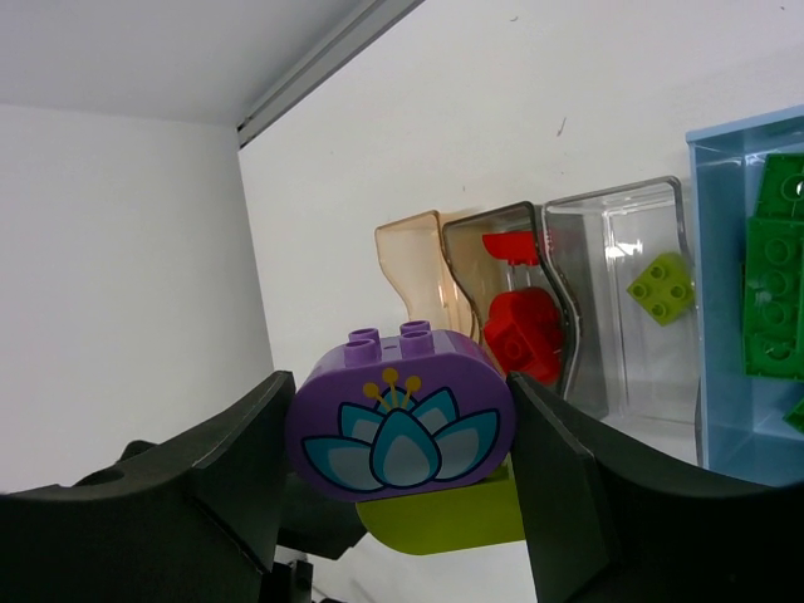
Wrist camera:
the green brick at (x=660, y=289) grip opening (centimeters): 3.4
